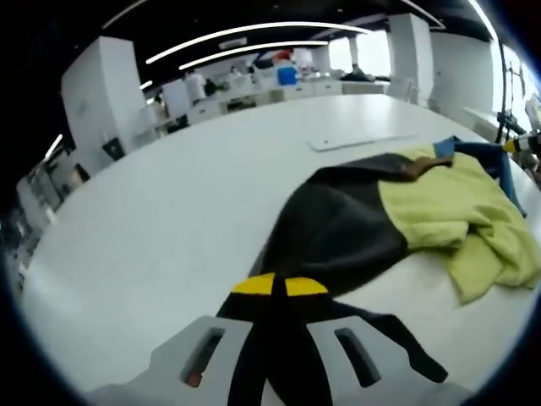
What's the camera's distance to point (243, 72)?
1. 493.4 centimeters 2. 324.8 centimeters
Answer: 1.
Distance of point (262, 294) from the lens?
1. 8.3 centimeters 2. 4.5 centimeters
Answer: 1.
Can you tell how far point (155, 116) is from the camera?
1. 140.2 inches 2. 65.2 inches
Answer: 2.
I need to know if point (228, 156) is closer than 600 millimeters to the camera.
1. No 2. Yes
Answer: 2.
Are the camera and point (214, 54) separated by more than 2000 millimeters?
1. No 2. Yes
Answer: 2.
